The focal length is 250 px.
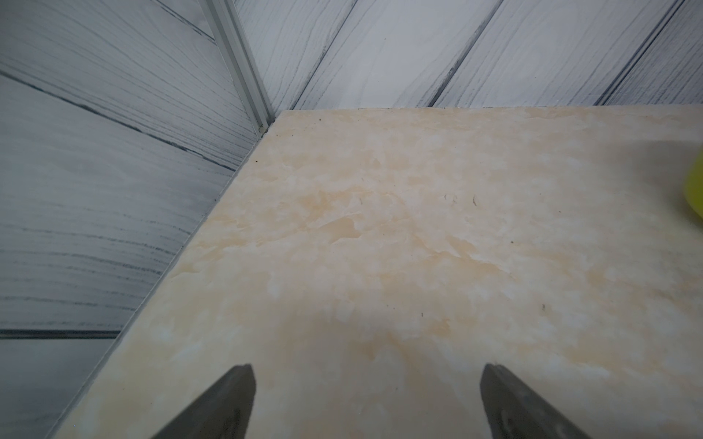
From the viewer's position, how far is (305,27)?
29.0cm

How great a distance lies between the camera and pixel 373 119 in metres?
0.352

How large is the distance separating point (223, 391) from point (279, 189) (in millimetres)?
232

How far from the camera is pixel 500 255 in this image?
7.88 inches

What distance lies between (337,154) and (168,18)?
211 millimetres

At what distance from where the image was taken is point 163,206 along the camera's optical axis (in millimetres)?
257

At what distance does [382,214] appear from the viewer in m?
0.237

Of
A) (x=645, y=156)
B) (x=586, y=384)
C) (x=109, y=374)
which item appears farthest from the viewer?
(x=645, y=156)

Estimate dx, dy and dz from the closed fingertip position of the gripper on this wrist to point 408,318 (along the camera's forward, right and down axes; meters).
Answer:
(0.081, 0.036, 0.008)

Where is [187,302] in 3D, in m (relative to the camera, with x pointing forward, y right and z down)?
(0.201, -0.140, 0.054)

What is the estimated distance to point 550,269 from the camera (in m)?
0.189

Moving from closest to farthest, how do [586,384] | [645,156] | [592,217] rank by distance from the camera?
[586,384]
[592,217]
[645,156]

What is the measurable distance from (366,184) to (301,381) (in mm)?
182

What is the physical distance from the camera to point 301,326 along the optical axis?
7.04 inches

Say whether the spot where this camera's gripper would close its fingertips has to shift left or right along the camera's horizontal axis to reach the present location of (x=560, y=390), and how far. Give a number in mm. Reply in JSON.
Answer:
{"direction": "right", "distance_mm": 118}

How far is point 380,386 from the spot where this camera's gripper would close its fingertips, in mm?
71

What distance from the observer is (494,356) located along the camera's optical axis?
157 millimetres

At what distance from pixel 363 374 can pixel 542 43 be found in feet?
1.218

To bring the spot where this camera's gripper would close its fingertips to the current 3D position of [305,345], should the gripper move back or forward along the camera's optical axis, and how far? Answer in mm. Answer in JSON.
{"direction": "forward", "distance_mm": 75}

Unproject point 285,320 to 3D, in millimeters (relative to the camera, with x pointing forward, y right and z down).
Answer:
(182, -55, 62)

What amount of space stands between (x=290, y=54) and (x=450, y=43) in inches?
7.67

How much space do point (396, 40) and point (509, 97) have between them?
0.157m

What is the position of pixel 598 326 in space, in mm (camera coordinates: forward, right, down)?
(163, 159, 59)

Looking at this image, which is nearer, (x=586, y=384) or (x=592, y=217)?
(x=586, y=384)

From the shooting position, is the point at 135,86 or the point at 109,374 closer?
the point at 109,374

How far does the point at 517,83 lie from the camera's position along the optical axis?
0.304 metres

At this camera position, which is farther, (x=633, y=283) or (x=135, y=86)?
(x=135, y=86)
